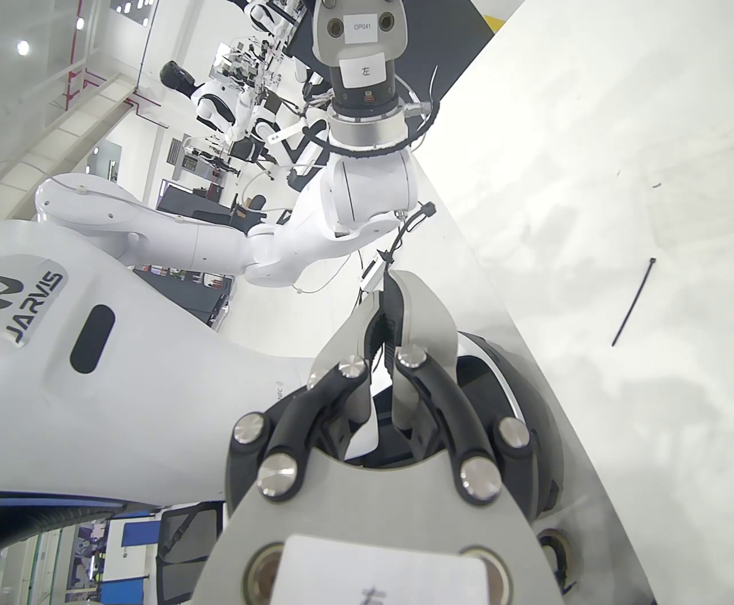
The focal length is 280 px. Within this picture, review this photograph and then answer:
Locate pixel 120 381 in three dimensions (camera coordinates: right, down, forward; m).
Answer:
(-0.239, 0.085, 0.239)

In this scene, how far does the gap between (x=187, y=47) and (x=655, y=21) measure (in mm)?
6602

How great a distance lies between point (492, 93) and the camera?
49.8cm

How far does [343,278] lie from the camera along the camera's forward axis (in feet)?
6.434

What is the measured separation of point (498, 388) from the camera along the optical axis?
0.749 m

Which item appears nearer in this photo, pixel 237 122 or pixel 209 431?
pixel 209 431

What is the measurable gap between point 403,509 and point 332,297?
1.973 m

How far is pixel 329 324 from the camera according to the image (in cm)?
193.2

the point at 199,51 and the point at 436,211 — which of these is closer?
the point at 436,211

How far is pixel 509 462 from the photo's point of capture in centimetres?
6.4

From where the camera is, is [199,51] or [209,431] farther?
[199,51]

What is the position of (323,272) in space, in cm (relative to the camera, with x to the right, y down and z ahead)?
(-41.4, -13.9, 220.6)

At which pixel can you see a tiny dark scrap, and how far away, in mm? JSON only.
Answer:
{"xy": [657, 185], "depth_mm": 280}

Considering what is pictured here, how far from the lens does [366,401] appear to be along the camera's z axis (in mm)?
88

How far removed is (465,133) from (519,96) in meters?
0.100

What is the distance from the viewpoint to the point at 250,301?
3437 millimetres

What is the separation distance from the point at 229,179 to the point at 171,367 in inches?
217.54

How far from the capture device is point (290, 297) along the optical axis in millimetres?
2569
